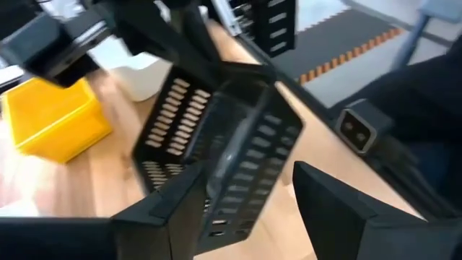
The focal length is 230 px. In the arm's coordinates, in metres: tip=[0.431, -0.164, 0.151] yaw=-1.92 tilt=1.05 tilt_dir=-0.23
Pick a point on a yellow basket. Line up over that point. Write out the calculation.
Yellow basket: pixel (50, 105)
Spot straight below the gripper: (275, 252)
Offset right in the picture ≈ -0.343 m
Offset up in the picture ≈ 0.222 m
Picture right, in the arm's axes = (cos(yaw), sin(yaw)) = (cos(-1.92), sin(-1.92)) = (-0.342, -0.940)
Picture up, in the arm's axes = (-sin(yaw), cos(yaw)) = (0.940, -0.342)
Move = offset right × picture right + offset up × picture up = -0.343 × (-0.342, -0.940) + 0.222 × (0.940, -0.342) = (0.326, 0.246) m
New position = tip + move = (0.431, -0.164) + (0.326, 0.246) = (0.757, 0.082) m
Distance to move = √(0.326² + 0.246²) = 0.408 m
Already lined up (within 0.02 m)? 0.408 ≥ 0.02, so no
